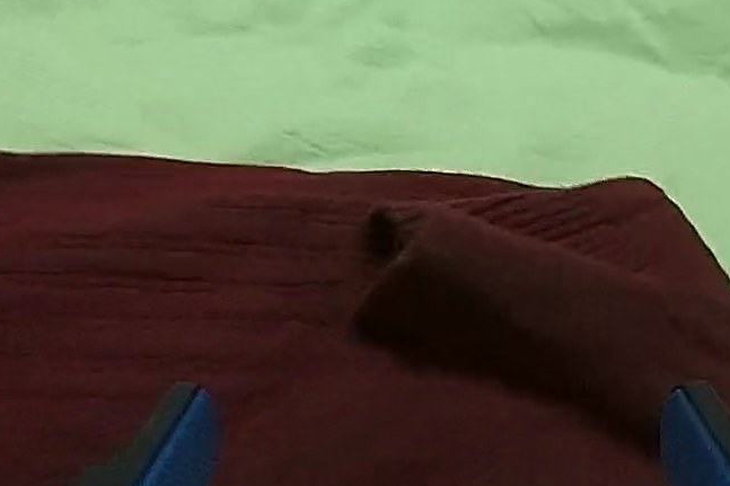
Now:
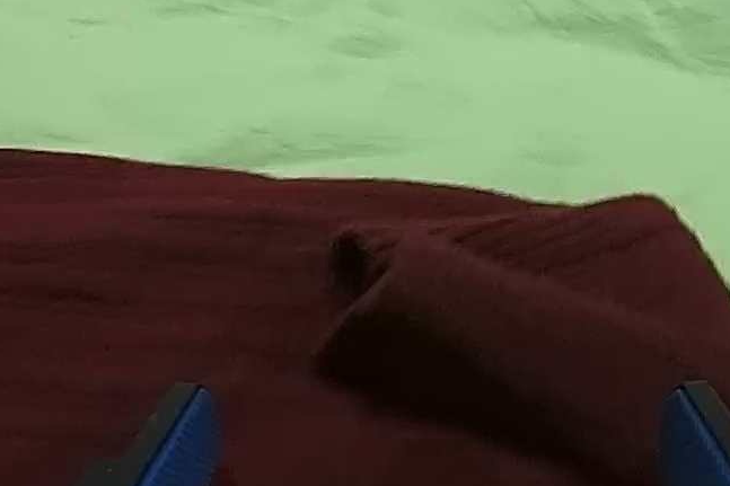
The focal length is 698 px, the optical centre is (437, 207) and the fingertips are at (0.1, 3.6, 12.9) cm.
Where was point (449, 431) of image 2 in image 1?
[470, 379]
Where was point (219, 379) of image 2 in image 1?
[262, 343]
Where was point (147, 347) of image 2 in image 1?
[200, 318]
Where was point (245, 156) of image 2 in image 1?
[280, 154]
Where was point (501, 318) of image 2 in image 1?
[512, 276]
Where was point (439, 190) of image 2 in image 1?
[454, 177]
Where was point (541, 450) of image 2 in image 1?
[555, 392]
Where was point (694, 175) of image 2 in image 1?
[682, 163]
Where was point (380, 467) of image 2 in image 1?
[409, 413]
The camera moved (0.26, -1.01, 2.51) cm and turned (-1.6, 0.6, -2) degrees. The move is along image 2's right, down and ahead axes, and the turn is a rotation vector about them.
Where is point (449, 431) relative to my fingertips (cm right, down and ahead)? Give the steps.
Same point in image 1: (470, 379)
Lens distortion: small
Without the rotation = (470, 379) rotated by (1.6, -0.6, 2) degrees = (457, 359)
Shift in y = 359 - 431 = -72 px
Pixels from centre = 359 - 207 = 152 px
Depth = (focal length · move down - pixels from centre · move ahead) / shift = (698 · (-1.01) - 152 · 2.51) / (-72) = (-704.98 - 381.52) / (-72) = -1086.5 / (-72) = 15.1 cm
Right of the camera ≈ 0.3 cm
Down from the camera ≈ 5.0 cm
From the fingertips = (right, down, depth) - fingertips = (0.3, 5.0, 15.1) - (0.1, 3.6, 12.9) = (0.2, 1.4, 2.2) cm
Between the fingers? no
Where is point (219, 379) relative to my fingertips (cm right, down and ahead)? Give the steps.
Same point in image 1: (262, 343)
Lens distortion: too large to triangulate
Depth by eye ≈ 14.1 cm
Right of the camera ≈ -4.7 cm
Down from the camera ≈ 3.7 cm
From the fingertips = (right, down, depth) - fingertips = (-4.7, 3.7, 14.1) - (0.1, 3.6, 12.9) = (-4.8, 0.1, 1.2) cm
Between the fingers? maybe
